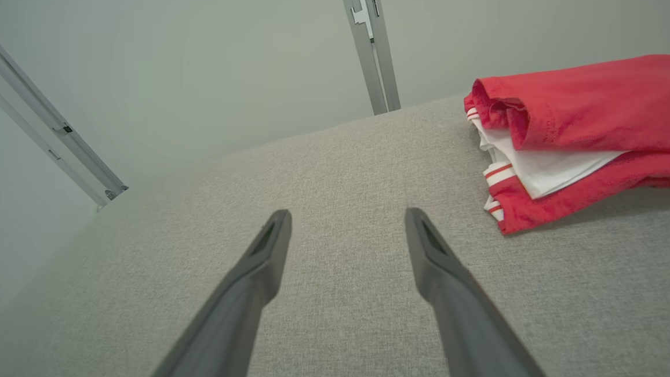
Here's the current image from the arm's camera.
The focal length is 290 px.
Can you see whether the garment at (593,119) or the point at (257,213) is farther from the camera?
I think the point at (257,213).
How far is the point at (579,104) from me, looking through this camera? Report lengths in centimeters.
That's 19.8 centimeters.
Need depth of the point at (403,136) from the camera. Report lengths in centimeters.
I'd say 37.8 centimeters.
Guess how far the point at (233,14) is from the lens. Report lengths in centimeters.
Around 67.8 centimeters.
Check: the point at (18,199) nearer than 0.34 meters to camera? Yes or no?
No.
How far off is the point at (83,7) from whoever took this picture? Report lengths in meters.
The point at (83,7) sits about 0.706 meters away.
